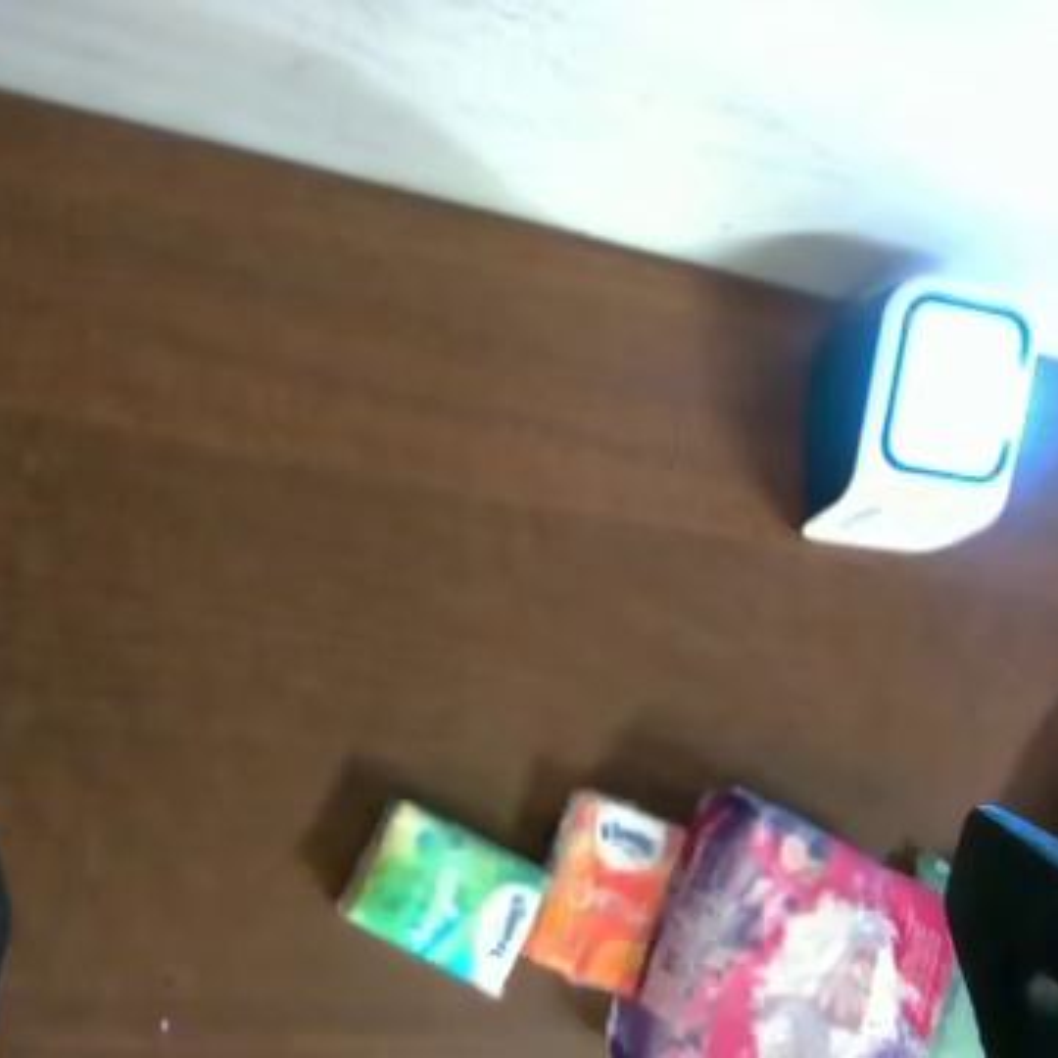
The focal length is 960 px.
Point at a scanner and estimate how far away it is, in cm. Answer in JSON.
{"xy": [924, 418], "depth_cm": 45.6}
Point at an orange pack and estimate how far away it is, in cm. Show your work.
Position in the image: (601, 886)
Edge pixels: (570, 982), (631, 807)
Size in the image = √((631 − 570)² + (982 − 807)²) = 185 px
True size ≈ 7.8 cm
Distance from the camera = focal length × true size / size in the image = 960 × 7.8 / 185 = 40.5 cm
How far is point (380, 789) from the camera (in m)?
0.42
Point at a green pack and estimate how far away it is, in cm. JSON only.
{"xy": [448, 889], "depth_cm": 39.3}
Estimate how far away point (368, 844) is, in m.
0.42
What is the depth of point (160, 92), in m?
0.44
